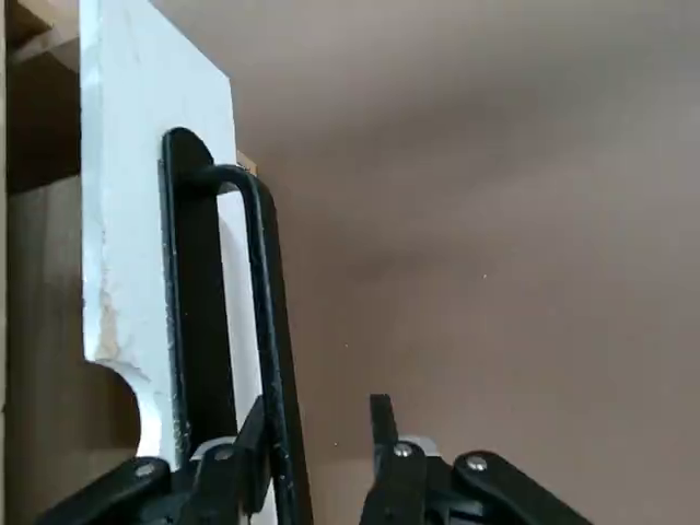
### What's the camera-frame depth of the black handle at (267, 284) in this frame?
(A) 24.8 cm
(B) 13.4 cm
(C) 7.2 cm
(B) 13.4 cm

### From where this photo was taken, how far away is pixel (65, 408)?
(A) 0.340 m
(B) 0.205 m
(B) 0.205 m

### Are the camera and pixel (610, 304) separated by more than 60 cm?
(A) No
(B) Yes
(A) No

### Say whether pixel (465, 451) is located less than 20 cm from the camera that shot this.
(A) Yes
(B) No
(B) No

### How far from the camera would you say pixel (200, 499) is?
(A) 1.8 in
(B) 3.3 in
(B) 3.3 in

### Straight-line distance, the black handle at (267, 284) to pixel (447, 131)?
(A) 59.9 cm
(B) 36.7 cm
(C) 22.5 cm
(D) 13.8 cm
(C) 22.5 cm

